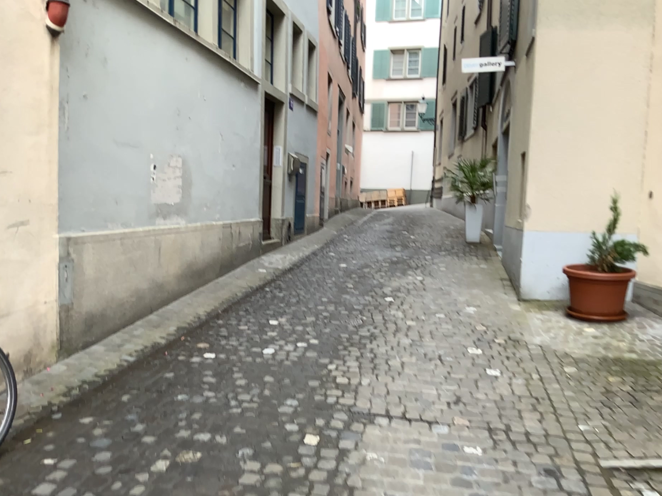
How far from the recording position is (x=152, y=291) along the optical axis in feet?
16.1

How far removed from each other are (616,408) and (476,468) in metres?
1.17

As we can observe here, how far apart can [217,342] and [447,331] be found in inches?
73.0

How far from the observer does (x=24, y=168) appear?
10.7 ft

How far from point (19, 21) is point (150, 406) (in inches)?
90.0

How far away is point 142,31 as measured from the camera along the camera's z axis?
455 cm

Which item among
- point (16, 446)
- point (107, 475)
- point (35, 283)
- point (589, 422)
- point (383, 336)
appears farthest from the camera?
point (383, 336)

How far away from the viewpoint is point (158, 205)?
4916 mm

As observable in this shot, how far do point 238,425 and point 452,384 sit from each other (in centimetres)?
140

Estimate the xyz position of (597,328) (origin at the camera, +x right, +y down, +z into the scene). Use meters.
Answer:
(2.26, 0.69, 4.85)

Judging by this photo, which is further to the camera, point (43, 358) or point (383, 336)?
point (383, 336)

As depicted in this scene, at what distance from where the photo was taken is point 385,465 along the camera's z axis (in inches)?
104

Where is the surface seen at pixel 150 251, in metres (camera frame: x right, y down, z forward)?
(-1.55, 0.03, 4.83)

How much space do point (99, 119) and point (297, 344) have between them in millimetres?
2181

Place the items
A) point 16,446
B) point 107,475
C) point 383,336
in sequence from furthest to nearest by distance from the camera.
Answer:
1. point 383,336
2. point 16,446
3. point 107,475

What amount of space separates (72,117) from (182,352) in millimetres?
1763

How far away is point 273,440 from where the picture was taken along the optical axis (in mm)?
2836

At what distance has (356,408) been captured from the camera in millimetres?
3227

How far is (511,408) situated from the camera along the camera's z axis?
328 cm

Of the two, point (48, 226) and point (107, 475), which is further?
point (48, 226)

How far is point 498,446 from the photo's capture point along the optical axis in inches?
112

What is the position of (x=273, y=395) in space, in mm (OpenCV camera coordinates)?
(-343, 882, 3376)

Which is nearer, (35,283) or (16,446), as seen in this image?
(16,446)
